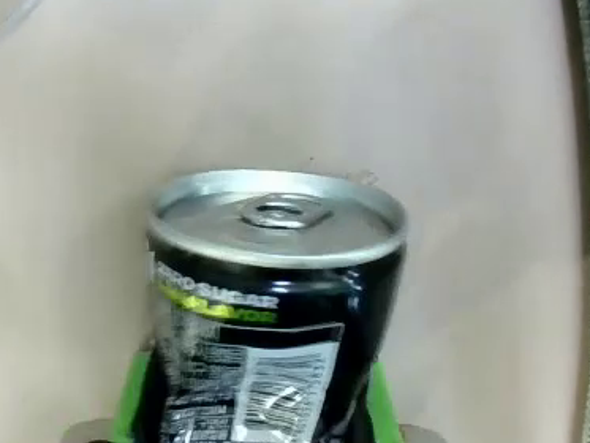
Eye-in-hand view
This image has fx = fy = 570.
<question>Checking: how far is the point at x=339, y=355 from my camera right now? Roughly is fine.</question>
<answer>about 11cm</answer>
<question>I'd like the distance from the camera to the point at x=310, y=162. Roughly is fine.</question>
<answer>about 14cm</answer>
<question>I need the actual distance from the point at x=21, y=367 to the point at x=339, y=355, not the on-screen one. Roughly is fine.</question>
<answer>about 9cm</answer>
